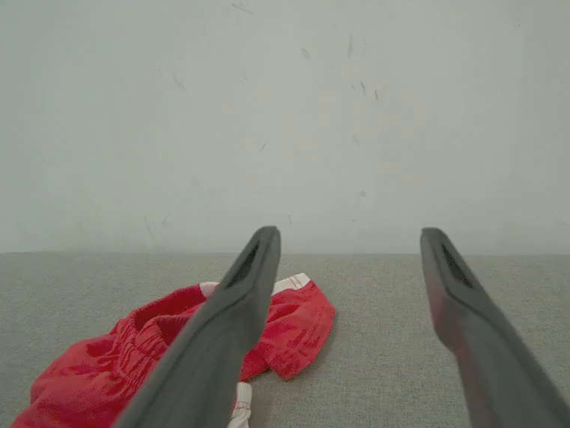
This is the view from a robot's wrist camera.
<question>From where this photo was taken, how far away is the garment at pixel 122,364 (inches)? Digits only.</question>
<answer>10.5</answer>
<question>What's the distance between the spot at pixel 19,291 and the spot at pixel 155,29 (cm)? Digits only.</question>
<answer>37.6</answer>
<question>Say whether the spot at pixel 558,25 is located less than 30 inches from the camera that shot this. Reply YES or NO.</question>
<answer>YES.</answer>
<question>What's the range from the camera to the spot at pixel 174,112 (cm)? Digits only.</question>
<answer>58.8</answer>
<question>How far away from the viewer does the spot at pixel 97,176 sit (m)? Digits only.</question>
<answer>0.685</answer>
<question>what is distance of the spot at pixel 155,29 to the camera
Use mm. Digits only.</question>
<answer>540</answer>
